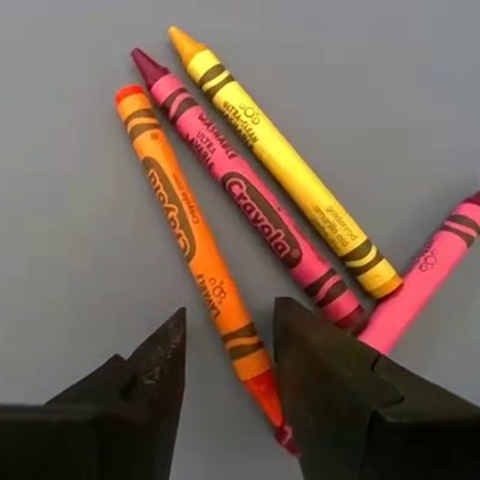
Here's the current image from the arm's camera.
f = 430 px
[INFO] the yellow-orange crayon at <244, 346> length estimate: 9.8cm
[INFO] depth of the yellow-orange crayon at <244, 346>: 10.1cm
